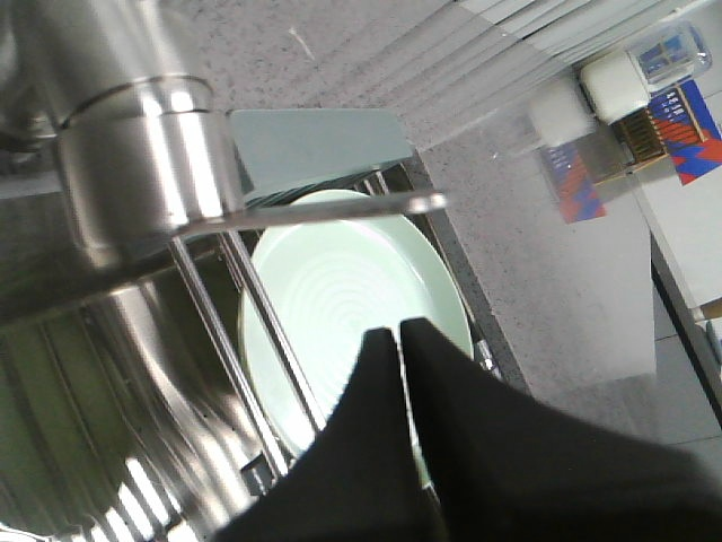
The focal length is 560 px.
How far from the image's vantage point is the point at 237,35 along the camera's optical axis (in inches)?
10.30

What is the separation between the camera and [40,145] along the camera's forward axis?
15.8 cm

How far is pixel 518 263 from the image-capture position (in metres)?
0.518

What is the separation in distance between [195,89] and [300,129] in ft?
0.494

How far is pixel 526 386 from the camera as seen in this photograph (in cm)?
40.4

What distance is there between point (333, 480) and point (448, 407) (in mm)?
25

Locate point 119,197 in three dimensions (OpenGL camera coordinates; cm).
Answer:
(-4.9, 1.1, -11.8)

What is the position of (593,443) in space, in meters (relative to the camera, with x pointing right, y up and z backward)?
(0.030, -0.024, -0.070)

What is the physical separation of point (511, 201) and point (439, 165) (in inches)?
6.87

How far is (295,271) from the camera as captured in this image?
0.311 m

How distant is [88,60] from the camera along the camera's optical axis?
0.377 feet

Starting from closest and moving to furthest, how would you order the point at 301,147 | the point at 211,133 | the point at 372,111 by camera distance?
the point at 211,133 → the point at 301,147 → the point at 372,111

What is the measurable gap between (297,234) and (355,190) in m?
0.047

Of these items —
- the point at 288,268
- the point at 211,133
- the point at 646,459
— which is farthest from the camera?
the point at 288,268

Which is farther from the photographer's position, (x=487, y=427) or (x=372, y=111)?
(x=372, y=111)

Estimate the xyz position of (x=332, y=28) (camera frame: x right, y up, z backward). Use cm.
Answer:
(-1.1, 13.6, -34.8)

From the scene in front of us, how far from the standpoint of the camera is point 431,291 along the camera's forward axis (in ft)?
1.279

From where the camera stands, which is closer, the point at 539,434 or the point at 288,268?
the point at 539,434

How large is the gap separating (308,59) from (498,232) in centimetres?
26.4

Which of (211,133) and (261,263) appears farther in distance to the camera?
(261,263)

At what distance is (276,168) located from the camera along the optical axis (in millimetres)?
248

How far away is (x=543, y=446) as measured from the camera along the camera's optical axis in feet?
0.231
